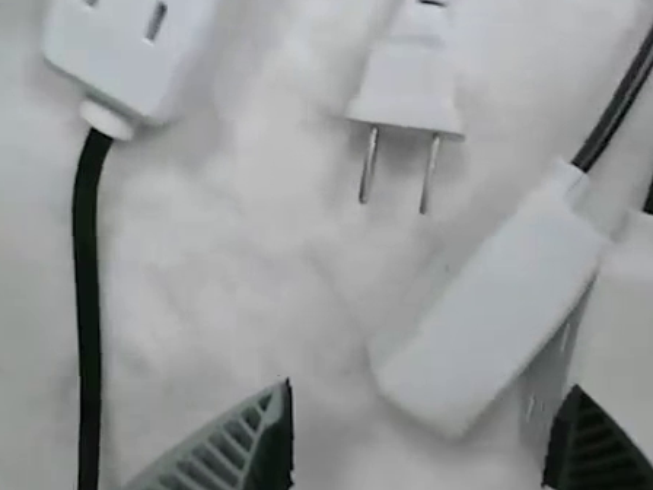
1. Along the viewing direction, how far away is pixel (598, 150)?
About 135 mm.
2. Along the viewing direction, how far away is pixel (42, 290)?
About 162 mm.
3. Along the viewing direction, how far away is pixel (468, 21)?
About 135 mm.
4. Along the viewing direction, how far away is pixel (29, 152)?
About 153 mm.
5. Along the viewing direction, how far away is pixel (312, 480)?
About 167 mm.
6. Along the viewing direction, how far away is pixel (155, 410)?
About 167 mm.
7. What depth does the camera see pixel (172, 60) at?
About 124 mm.
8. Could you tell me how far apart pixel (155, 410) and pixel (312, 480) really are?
About 44 mm.
